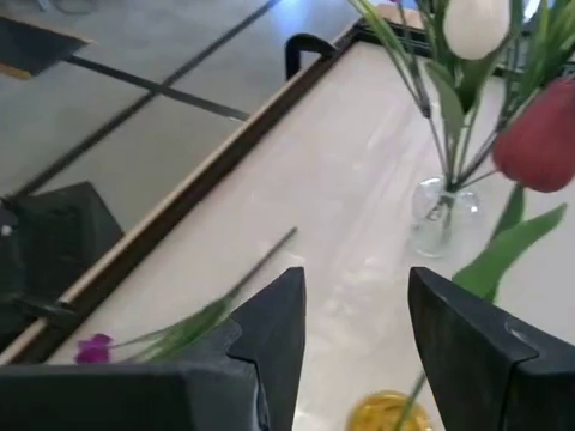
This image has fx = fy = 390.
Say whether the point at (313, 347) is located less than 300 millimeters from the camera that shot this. no
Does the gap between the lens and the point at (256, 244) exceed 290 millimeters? yes
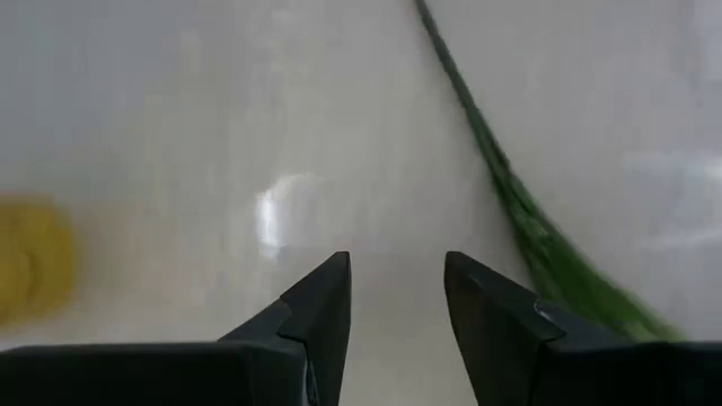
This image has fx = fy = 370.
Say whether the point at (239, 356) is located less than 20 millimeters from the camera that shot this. no
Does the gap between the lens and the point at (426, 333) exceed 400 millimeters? no
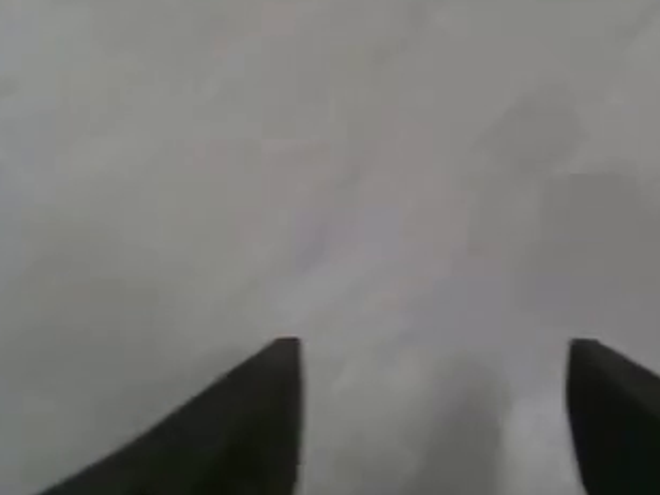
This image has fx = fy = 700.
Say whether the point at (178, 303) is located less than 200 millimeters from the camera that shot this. yes
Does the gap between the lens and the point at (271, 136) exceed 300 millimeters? no
